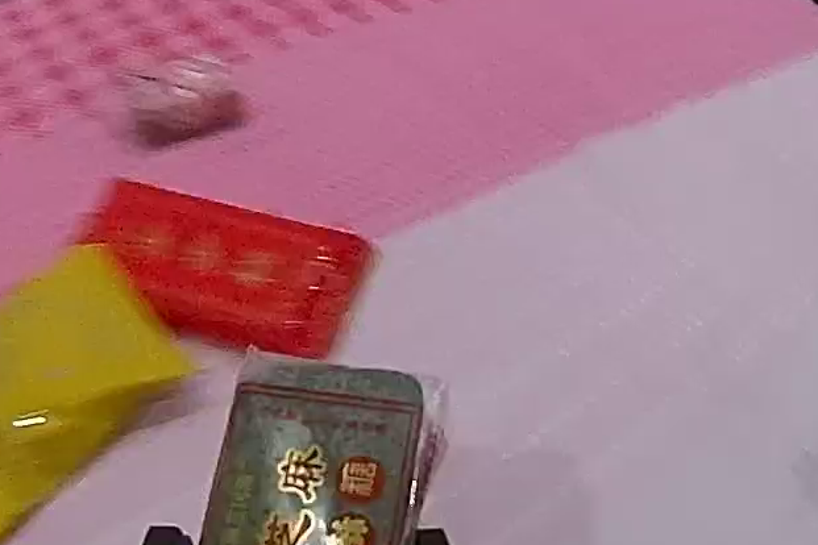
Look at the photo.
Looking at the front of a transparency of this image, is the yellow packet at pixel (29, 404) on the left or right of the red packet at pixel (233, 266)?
left
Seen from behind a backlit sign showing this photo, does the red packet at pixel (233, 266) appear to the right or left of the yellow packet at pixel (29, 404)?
left
